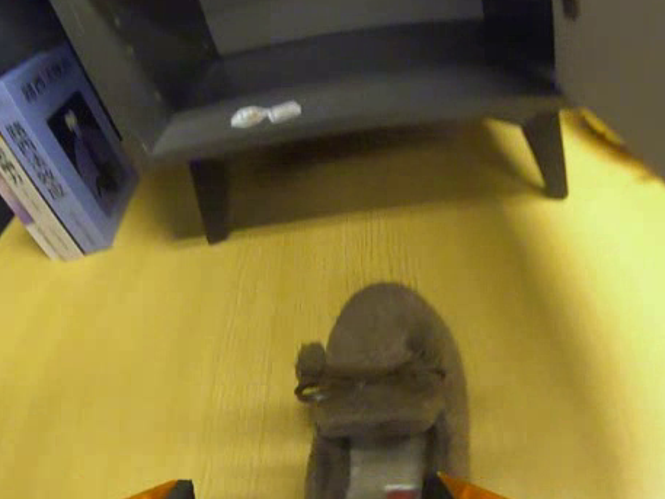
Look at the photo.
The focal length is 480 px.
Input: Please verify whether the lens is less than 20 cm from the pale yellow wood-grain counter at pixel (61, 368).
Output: Nope.
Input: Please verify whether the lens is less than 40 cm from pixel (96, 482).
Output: Yep.
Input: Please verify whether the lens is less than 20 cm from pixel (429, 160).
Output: Nope.
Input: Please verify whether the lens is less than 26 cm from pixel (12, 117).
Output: Nope.
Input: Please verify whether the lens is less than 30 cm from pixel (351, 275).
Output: Nope.
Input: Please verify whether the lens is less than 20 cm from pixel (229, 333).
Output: Nope.
